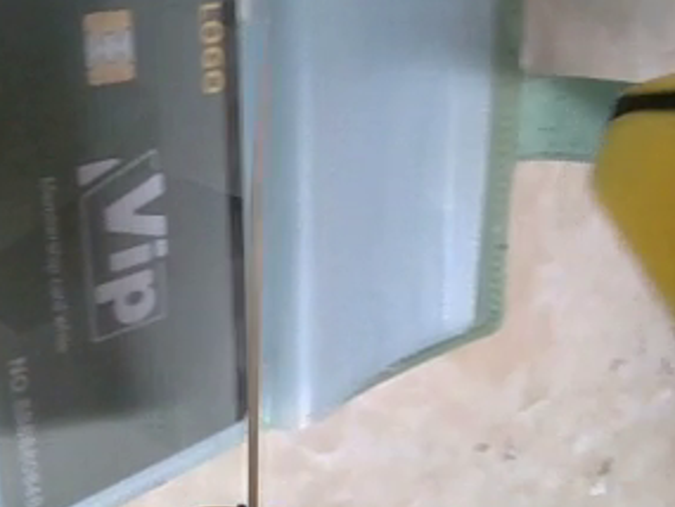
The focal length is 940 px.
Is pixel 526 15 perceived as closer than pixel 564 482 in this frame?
Yes

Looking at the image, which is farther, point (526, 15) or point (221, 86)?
point (526, 15)

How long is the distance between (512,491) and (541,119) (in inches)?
4.39

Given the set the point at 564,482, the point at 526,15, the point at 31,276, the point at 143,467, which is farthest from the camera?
the point at 564,482

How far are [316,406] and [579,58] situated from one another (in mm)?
119

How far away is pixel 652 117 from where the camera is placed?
0.163 m

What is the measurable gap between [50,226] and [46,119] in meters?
0.016

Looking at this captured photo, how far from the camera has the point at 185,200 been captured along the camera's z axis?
15.9cm

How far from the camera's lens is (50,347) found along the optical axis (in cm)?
14.5

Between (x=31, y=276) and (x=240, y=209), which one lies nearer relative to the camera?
(x=31, y=276)

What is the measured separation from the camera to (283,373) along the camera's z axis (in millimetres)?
189

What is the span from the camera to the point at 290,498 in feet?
0.694

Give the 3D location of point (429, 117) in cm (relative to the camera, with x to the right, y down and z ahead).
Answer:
(1.9, -2.9, 20.3)

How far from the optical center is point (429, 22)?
198 mm

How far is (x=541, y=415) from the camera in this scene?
0.925 ft

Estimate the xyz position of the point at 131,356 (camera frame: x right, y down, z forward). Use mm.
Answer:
(-35, 18, 158)

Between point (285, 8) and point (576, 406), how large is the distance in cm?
17.8

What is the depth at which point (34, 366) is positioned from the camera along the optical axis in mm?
144

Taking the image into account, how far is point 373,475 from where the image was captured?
0.759ft

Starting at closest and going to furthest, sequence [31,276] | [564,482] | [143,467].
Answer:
[31,276] < [143,467] < [564,482]

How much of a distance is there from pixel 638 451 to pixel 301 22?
228 mm

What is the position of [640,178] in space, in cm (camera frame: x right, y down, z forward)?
(5.0, -1.3, 16.0)

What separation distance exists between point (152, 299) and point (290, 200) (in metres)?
0.035
